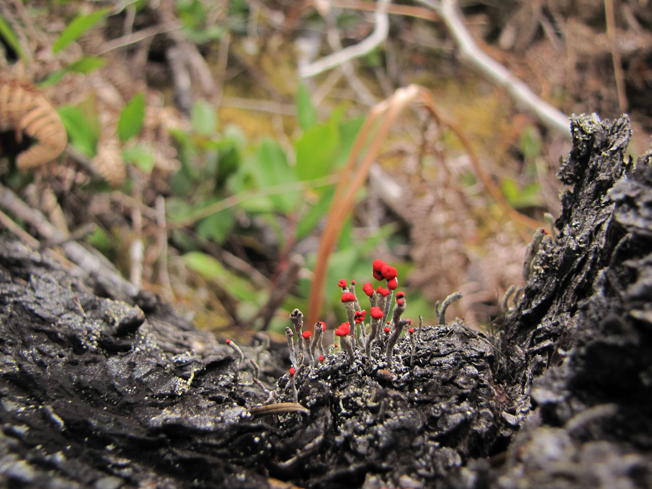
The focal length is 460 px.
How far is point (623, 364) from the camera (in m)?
0.08
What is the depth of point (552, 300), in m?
0.10
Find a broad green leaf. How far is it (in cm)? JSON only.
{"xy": [276, 173], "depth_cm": 22.7}
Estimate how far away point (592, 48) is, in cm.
27.5
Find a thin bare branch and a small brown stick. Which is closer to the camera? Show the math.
Thin bare branch: at (137, 37), depth: about 27.9 cm
Small brown stick: at (162, 248), depth: about 21.9 cm
Comparison: 21.9 < 27.9
Closer to the camera: small brown stick
